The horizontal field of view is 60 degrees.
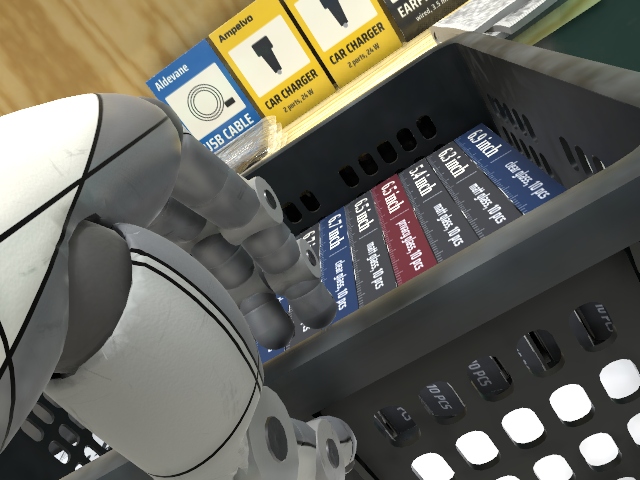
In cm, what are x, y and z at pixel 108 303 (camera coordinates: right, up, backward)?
(-3.1, -0.9, -8.1)

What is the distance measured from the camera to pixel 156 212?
0.384ft

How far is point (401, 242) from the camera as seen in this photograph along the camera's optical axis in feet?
1.181

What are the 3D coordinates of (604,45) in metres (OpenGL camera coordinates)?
(0.238, 0.163, -0.469)

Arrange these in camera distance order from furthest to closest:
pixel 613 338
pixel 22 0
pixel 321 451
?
pixel 22 0, pixel 613 338, pixel 321 451

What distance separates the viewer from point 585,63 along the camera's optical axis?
234 mm

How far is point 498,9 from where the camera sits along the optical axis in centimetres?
46.9

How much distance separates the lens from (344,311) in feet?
1.086

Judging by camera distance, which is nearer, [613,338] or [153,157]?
[153,157]

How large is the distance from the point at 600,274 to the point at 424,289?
5.8 cm

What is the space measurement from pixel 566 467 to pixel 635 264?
0.129m

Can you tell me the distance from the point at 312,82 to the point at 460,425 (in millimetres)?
608

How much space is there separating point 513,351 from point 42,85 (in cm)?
79.9

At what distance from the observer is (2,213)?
0.070 m

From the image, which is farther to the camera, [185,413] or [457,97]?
[457,97]

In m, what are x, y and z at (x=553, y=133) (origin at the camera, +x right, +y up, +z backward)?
(0.123, 0.056, -0.295)

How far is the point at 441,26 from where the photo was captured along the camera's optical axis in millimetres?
542

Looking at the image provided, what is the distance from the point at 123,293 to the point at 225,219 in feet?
0.272

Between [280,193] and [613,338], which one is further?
[280,193]

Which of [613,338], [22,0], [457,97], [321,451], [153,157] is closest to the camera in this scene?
[153,157]

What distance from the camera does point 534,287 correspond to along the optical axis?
0.534 feet

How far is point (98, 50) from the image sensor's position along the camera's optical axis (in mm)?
777

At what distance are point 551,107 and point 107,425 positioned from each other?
25.4cm
